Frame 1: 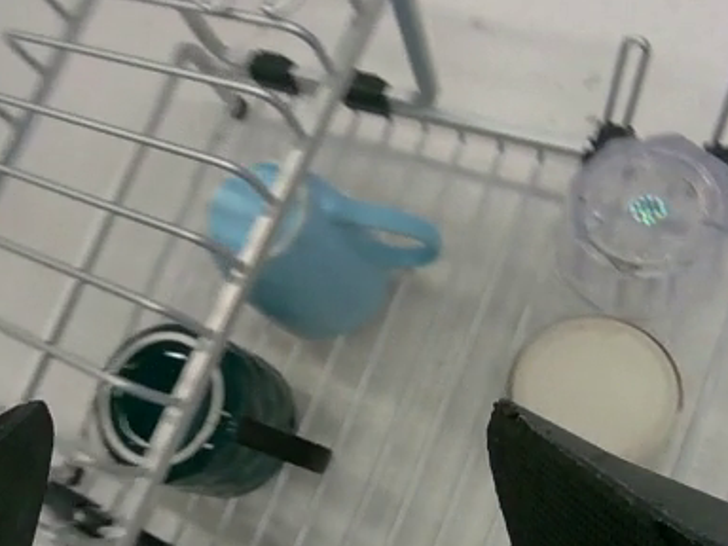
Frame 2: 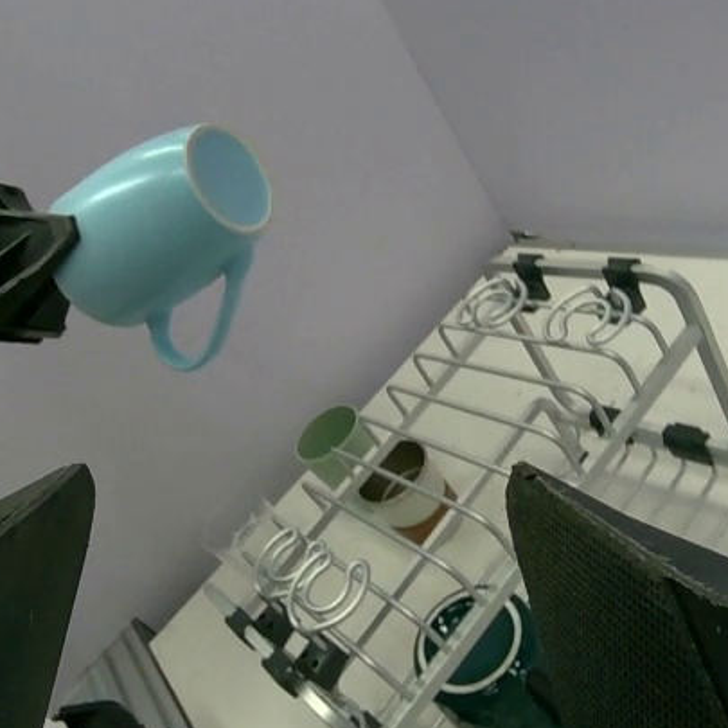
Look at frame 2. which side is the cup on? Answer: right
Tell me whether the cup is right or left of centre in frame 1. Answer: left
